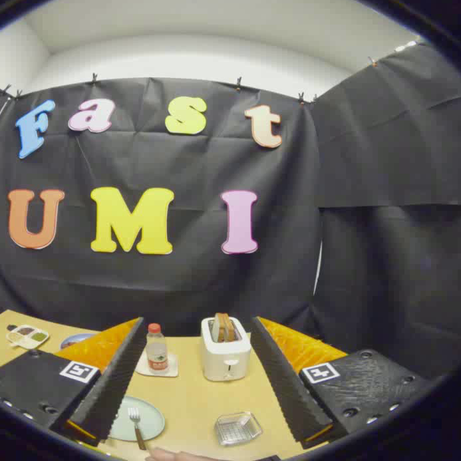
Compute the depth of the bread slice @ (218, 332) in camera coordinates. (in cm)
roughly 51.3 cm

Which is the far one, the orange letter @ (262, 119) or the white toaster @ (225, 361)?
the orange letter

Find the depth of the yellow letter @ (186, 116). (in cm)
roughly 89.7 cm

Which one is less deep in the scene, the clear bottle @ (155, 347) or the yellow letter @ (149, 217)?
the clear bottle

